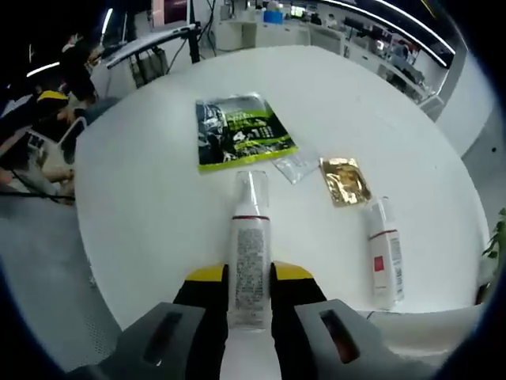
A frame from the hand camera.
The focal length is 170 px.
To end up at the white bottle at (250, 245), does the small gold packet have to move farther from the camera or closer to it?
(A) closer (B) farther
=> (A) closer
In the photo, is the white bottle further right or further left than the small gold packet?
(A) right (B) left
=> (B) left
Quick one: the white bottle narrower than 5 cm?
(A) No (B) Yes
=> (B) Yes
